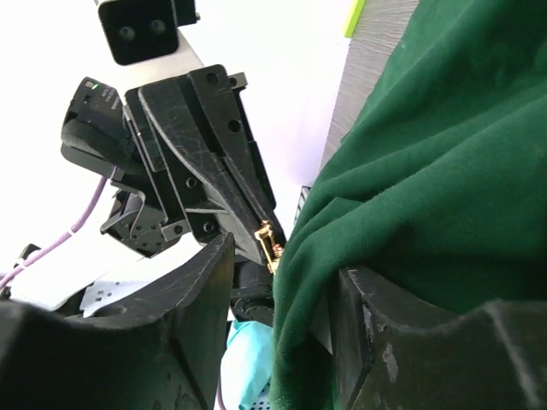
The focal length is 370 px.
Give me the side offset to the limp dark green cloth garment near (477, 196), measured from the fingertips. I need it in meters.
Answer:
0.063 to the right
